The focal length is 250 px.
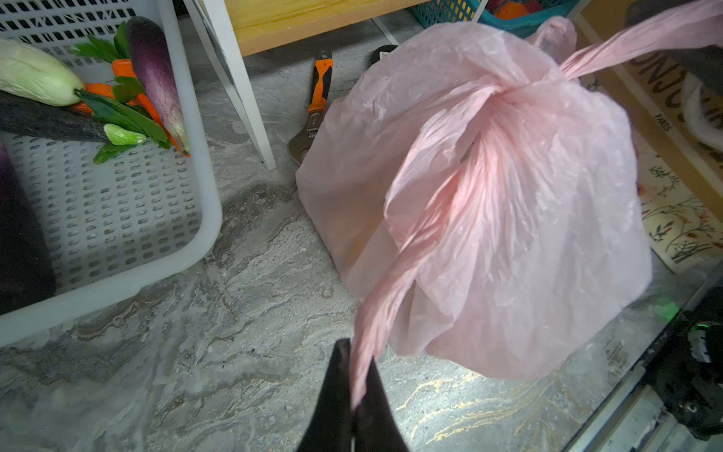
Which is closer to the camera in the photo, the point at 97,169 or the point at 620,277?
the point at 620,277

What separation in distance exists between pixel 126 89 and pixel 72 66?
112 mm

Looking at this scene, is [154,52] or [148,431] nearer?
[148,431]

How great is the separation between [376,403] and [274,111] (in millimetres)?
364

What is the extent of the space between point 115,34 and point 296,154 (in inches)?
10.33

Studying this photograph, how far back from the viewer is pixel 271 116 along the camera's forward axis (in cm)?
35.5

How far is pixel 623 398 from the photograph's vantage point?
287mm

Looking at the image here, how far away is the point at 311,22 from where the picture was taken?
197 mm

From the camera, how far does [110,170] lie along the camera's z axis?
29.0cm

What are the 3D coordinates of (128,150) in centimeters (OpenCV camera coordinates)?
(-27.0, -6.7, 30.1)

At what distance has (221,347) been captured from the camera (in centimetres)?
25.2

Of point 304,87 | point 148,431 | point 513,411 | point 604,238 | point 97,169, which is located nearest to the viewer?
point 604,238

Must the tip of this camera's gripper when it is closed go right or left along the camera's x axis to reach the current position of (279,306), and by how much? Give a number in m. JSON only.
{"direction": "left", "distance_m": 0.080}

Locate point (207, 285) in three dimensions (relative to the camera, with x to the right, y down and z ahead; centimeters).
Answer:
(-15.8, 7.4, 26.9)

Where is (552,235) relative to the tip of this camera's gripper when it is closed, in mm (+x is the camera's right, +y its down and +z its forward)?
(85, -41, 14)

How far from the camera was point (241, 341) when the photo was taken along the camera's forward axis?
0.26 metres

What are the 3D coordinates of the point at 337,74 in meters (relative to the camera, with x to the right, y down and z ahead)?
(-0.028, -0.202, 0.399)

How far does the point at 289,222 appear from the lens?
306mm

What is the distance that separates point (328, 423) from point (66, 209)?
37.1 cm

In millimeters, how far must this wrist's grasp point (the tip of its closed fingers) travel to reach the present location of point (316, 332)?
191

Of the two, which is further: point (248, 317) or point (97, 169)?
point (97, 169)

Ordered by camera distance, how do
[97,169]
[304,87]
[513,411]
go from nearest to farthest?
[513,411] → [97,169] → [304,87]

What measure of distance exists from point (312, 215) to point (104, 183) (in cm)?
23.6

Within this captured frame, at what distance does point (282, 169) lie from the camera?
1.079 feet

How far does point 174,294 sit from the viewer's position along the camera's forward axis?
0.859ft

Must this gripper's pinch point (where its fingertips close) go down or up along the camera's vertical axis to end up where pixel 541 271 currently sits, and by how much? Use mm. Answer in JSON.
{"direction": "up", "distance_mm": 26}

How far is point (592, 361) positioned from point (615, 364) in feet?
0.10
